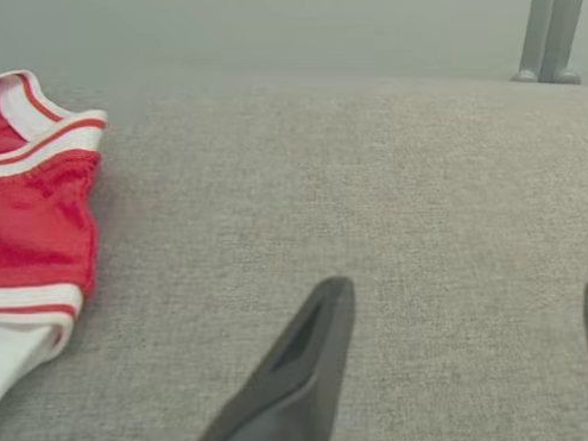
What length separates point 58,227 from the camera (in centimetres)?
21.8

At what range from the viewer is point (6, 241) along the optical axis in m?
0.212

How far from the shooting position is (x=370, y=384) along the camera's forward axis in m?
0.177

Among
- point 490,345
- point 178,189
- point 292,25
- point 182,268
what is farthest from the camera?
point 292,25

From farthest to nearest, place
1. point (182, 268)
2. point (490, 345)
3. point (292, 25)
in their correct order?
point (292, 25) > point (182, 268) > point (490, 345)

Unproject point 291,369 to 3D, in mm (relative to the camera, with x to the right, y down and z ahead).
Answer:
(0, 22, 88)

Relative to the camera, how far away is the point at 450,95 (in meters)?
0.330

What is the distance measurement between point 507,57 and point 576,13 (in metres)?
0.097

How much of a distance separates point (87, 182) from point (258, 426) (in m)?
0.167

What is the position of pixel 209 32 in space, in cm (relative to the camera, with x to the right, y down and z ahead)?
(-8.5, -19.9, 68.2)

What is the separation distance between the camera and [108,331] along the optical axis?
0.203 metres

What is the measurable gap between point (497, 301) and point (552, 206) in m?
0.070

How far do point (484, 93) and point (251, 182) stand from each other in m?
0.154

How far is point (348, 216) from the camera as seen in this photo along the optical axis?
242 mm

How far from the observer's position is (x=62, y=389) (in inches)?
7.33

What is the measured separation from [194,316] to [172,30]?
534mm

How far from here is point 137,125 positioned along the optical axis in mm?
313

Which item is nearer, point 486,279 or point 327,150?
point 486,279

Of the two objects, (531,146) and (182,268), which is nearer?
(182,268)

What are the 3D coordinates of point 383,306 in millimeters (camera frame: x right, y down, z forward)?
(30, 30, 201)

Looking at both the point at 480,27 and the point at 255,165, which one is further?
the point at 480,27

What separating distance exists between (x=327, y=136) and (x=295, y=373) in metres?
0.221

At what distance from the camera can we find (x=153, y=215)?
25.1 centimetres
